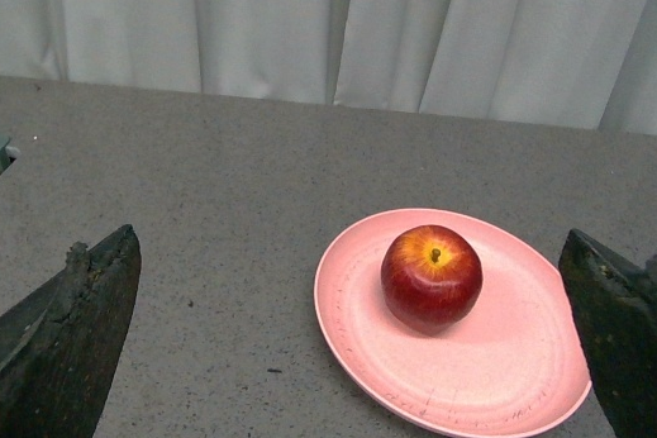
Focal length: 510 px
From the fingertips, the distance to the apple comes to 0.307 m.
